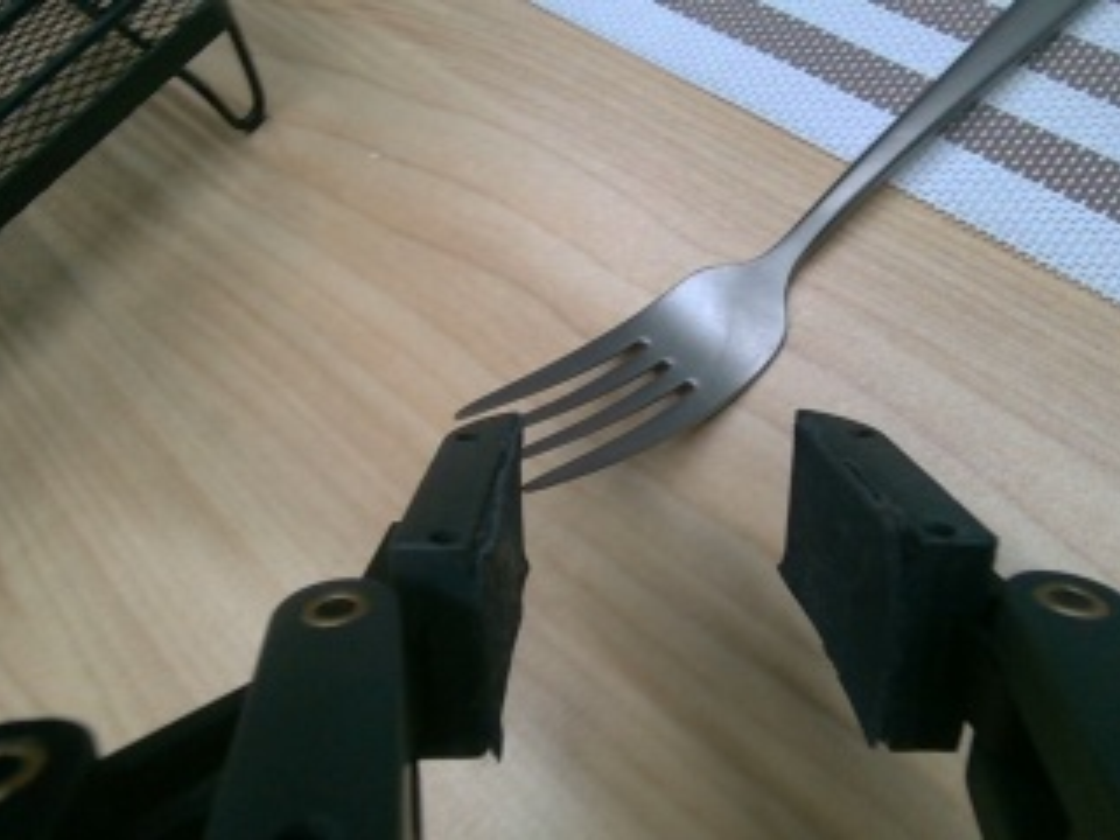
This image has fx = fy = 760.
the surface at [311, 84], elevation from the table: 0.00 m.
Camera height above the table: 0.12 m.
